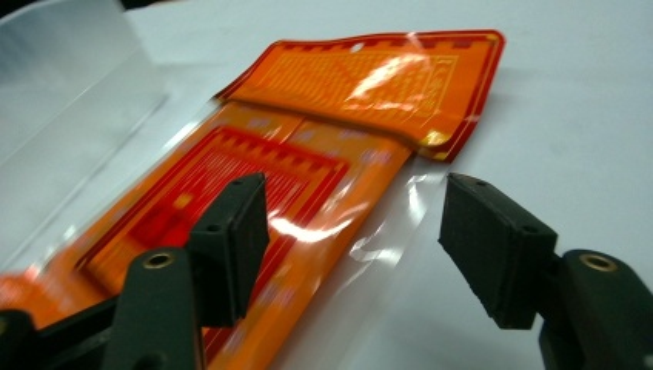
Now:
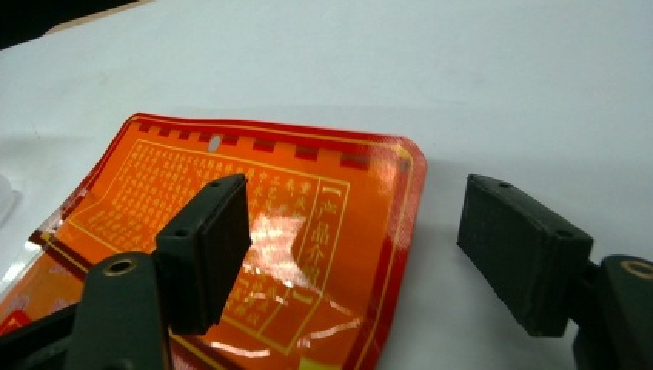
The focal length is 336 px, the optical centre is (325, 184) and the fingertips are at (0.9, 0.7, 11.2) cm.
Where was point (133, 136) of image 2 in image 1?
[278, 53]
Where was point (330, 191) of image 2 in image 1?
[443, 63]
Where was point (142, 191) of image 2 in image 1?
[292, 80]
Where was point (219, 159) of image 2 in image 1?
[362, 54]
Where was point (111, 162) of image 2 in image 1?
[261, 67]
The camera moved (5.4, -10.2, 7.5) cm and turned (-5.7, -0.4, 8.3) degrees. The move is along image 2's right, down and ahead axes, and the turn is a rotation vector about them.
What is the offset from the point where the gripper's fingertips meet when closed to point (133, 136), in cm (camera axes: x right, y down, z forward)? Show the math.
Match in image 1: (278, 53)
Lens distortion: small
Corrected for the turn = (278, 53) rotated by (5.7, 0.4, -8.3) degrees = (257, 22)
Parallax in x = 257 - 133 = 124 px
Pixels from centre = 257 - 325 = -68 px
Depth = (focal length * move right - pixels from centre * move ahead) / parallax = (336 * 5.4 - (-68) * 7.5) / 124 = (1814.4 - (-510)) / 124 = 2324.4 / 124 = 18.7 cm
Right of the camera = (x - centre x) * depth / focal length = (133 - 325) * 18.7 / 336 = -10.7 cm
Down from the camera = (y - centre y) * depth / focal length = (136 - 184) * 18.7 / 336 = -2.7 cm
Offset = (right, down, depth) - fingertips = (-10.7, -2.7, 18.7) - (0.9, 0.7, 11.2) = (-11.6, -3.4, 7.5) cm
Between the fingers? no
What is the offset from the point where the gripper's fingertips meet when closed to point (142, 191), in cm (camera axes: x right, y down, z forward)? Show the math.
Match in image 1: (292, 80)
Lens distortion: small
Corrected for the turn = (292, 80) rotated by (5.7, 0.4, -8.3) degrees = (276, 48)
Parallax in y = 48 - 191 = -143 px
Pixels from centre = 48 - 184 = -136 px
Depth = (focal length * move down - pixels from centre * move ahead) / parallax = (336 * (-10.2) - (-136) * 7.5) / (-143) = (-3427.2 - (-1020)) / (-143) = -2407.2 / (-143) = 16.8 cm
Right of the camera = (x - centre x) * depth / focal length = (142 - 325) * 16.8 / 336 = -9.2 cm
Down from the camera = (y - centre y) * depth / focal length = (191 - 184) * 16.8 / 336 = 0.4 cm
Offset = (right, down, depth) - fingertips = (-9.2, 0.4, 16.8) - (0.9, 0.7, 11.2) = (-10.1, -0.3, 5.6) cm
Between the fingers? no
